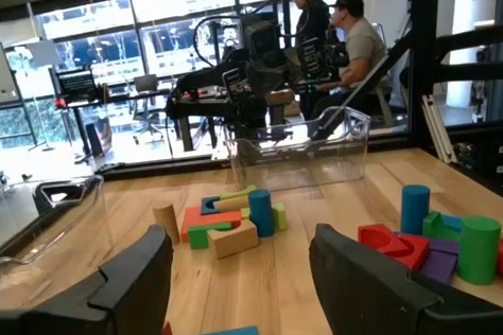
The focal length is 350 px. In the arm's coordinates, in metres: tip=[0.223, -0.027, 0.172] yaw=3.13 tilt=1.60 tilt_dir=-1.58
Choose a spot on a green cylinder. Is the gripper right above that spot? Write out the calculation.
Green cylinder: pixel (482, 229)
Going straight down, the gripper lands: below the image
Error right in the image ~ 0.216 m
Error up in the image ~ 0.175 m
Image right, in the arm's axes = (cos(yaw), sin(yaw)) = (cos(3.13), sin(3.13)) = (-1.000, 0.012)
Image up, in the arm's axes = (-sin(yaw), cos(yaw)) = (-0.012, -1.000)
Move = error right * image right + error up * image up = 0.216 * (-1.000, 0.012) + 0.175 * (-0.012, -1.000) = (-0.218, -0.172) m
Target = tip + move = (0.223, -0.027) + (-0.218, -0.172) = (0.005, -0.199) m
Distance to move = sqrt((-0.218)**2 + (-0.172)**2) = 0.278 m
Lined up (within 0.02 m)? 0.278 >= 0.02, so no
